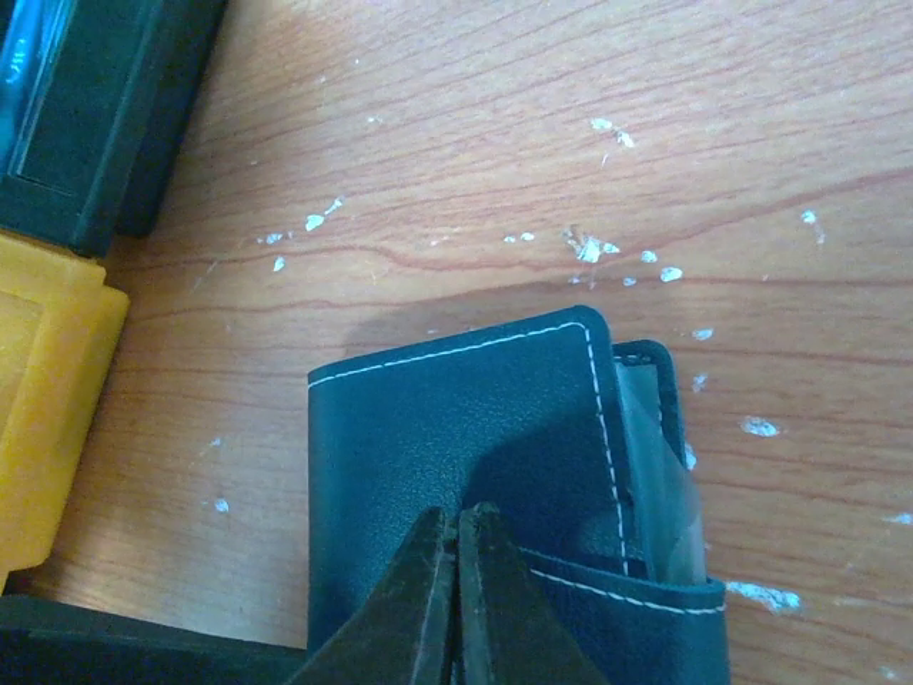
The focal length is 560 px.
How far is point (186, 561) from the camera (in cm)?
16.4
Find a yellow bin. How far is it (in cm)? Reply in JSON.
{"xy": [62, 317], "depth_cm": 16.1}
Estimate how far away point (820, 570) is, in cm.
8.7
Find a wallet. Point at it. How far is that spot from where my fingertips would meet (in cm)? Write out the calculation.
Where the fingertips would meet: at (464, 530), depth: about 9.6 cm
Wallet: at (539, 420), depth: about 9.8 cm
Forward = object depth - fingertip depth = 9.8 - 9.6 = 0.2 cm
Right of the fingertips: about 1.3 cm
Down from the fingertips: about -1.9 cm
Total distance = sqrt(forward^2 + right^2 + down^2) = sqrt(0.2^2 + 1.3^2 + (-1.9)^2) = 2.3 cm
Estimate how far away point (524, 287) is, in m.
0.121
